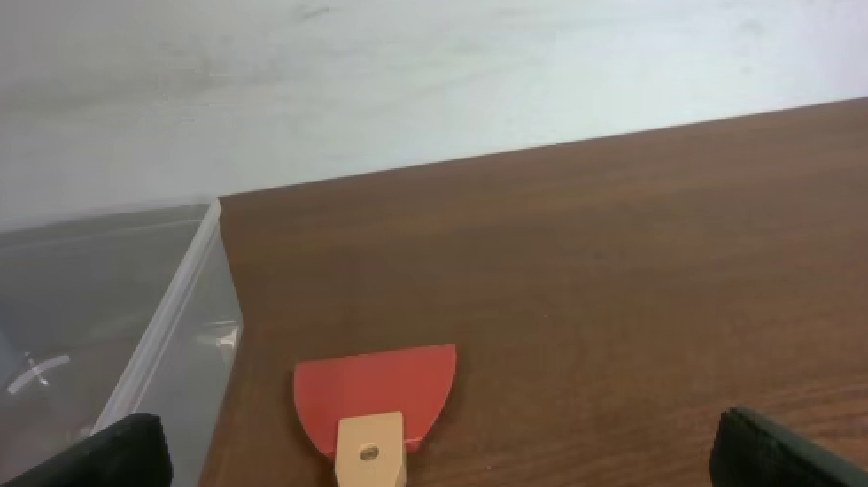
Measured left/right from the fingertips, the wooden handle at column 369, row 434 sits 3.9 cm to the left.
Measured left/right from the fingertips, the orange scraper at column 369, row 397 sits 4.2 cm to the left.
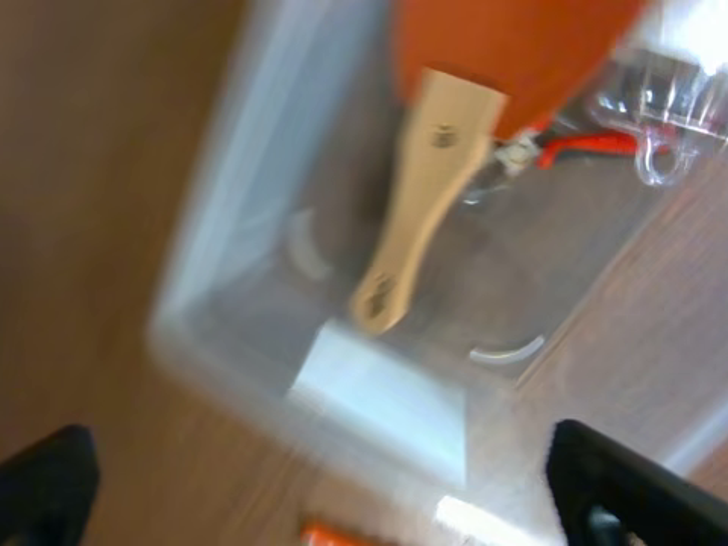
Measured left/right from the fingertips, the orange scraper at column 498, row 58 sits 7.1 cm to the right.
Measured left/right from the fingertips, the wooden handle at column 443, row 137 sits 5.2 cm to the right.
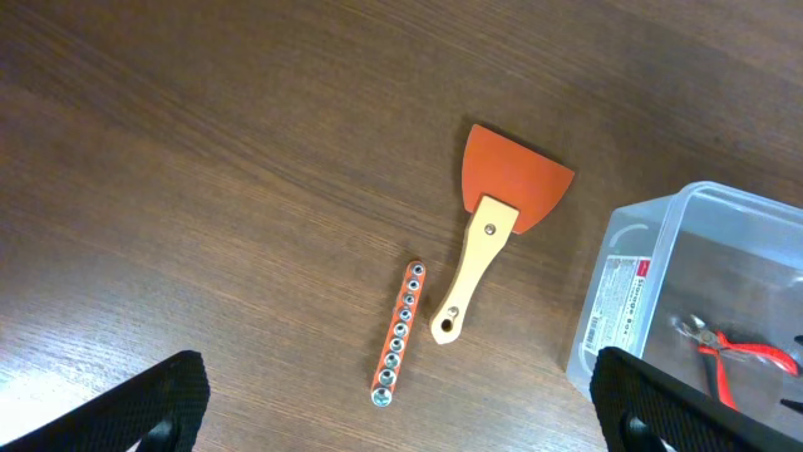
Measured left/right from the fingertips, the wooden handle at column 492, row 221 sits 7.6 cm to the right.
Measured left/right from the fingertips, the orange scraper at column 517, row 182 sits 9.8 cm to the right.
